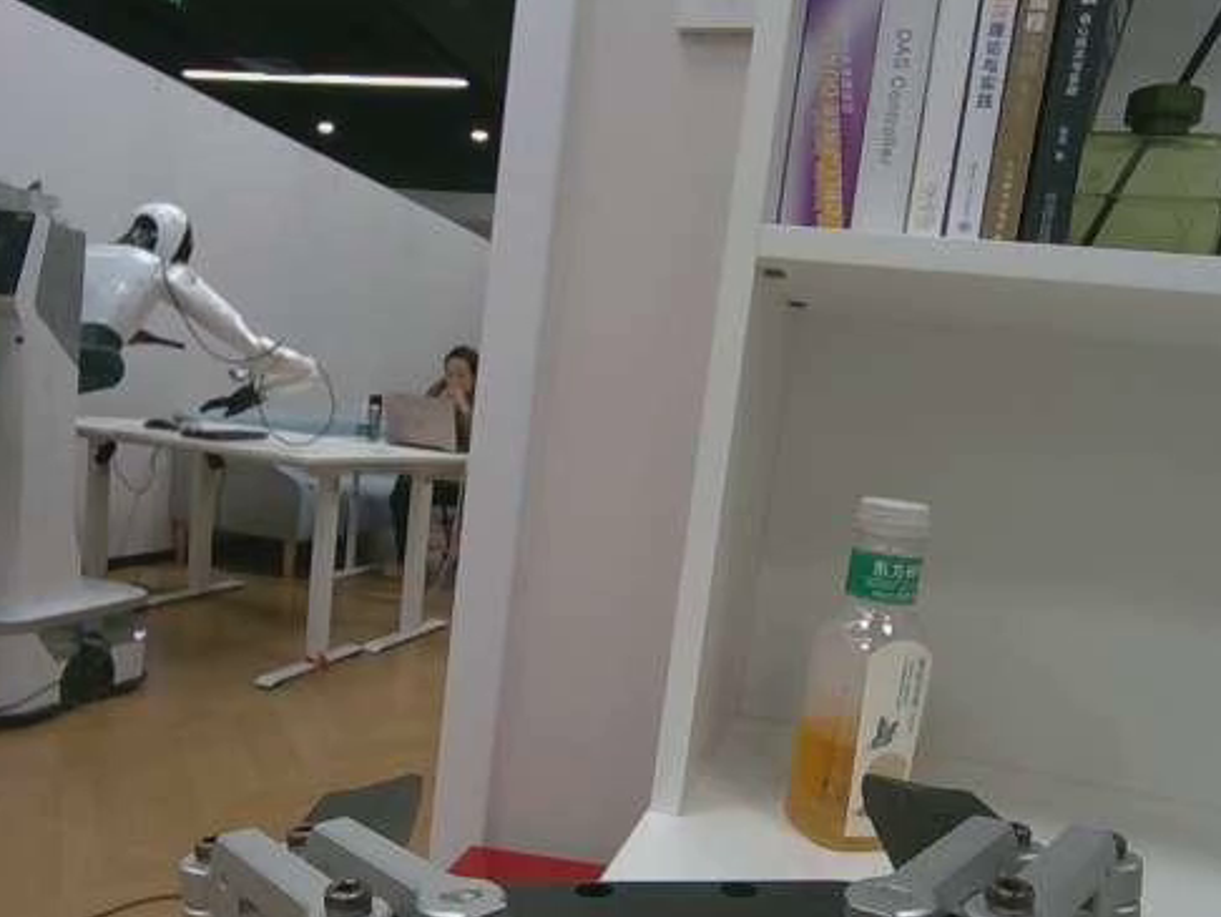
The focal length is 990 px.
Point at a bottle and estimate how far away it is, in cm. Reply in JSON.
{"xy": [873, 656], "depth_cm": 55.0}
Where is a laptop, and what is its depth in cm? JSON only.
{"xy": [415, 418], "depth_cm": 443.9}
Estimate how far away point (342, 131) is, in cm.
618.1
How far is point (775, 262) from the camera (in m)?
0.56
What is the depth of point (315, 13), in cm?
584.0
